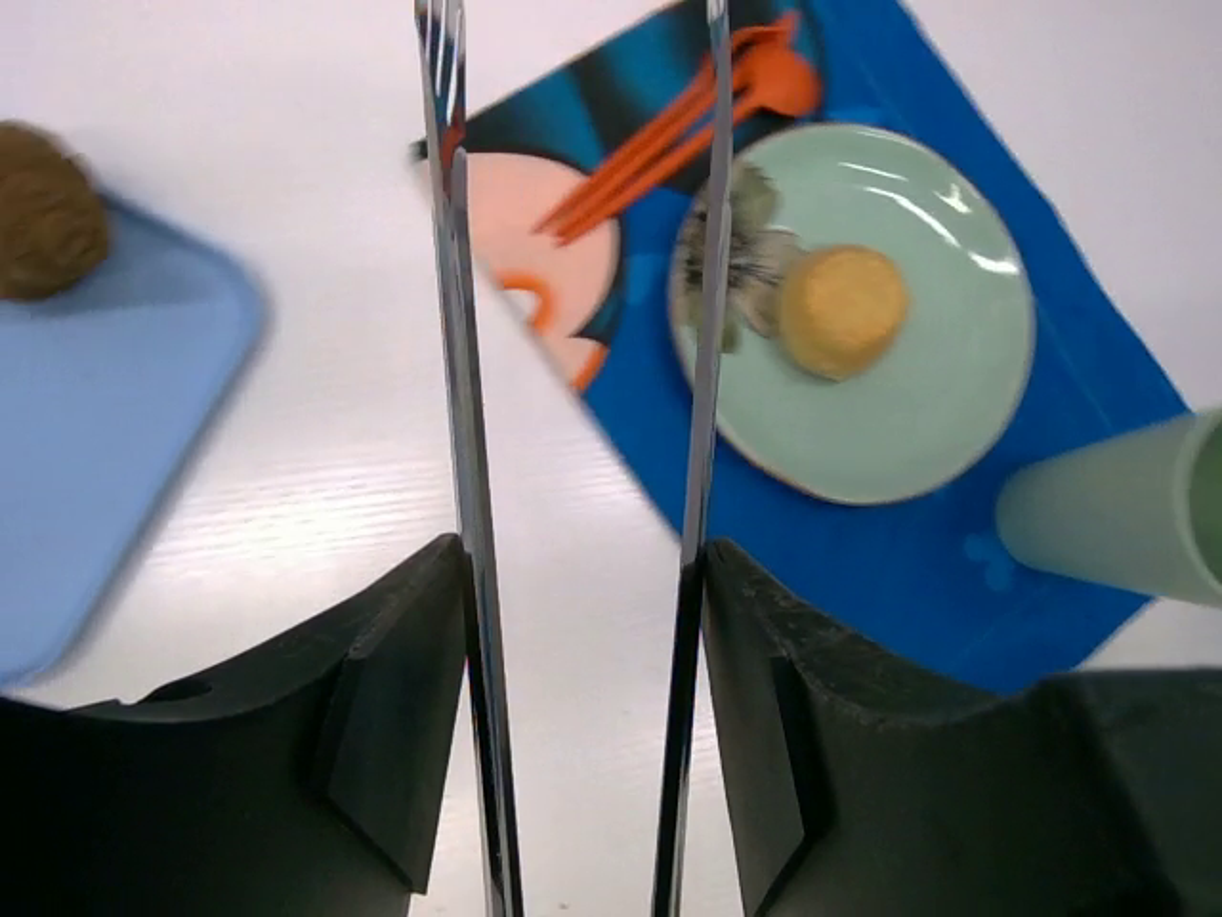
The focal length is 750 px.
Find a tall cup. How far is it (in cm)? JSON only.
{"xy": [1121, 511], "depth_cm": 31.0}
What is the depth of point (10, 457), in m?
0.326
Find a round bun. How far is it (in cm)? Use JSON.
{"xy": [842, 295], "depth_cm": 35.6}
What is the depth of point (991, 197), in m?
0.423
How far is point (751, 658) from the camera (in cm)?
9.5
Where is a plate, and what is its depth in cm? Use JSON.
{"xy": [884, 434], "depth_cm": 39.1}
